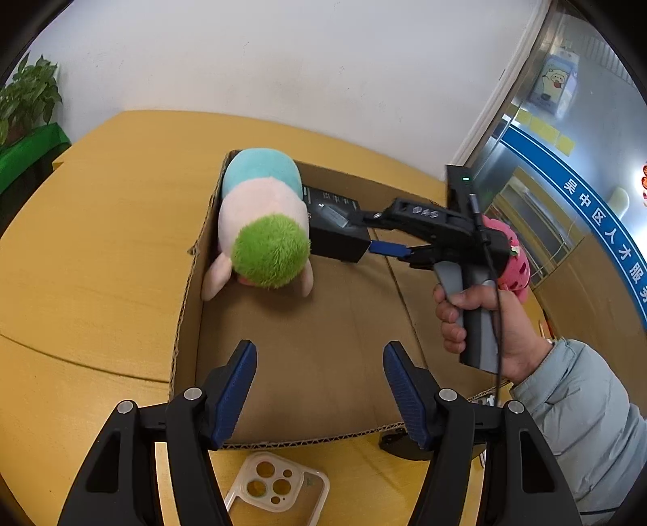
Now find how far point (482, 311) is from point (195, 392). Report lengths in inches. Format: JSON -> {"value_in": 8.9}
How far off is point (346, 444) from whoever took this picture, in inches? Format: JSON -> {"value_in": 7.3}
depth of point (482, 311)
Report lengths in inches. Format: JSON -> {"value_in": 7.6}
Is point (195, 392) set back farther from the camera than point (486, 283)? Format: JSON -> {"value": false}
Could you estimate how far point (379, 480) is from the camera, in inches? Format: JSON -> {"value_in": 6.6}
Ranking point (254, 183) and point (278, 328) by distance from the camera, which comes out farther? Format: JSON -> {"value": "point (278, 328)"}
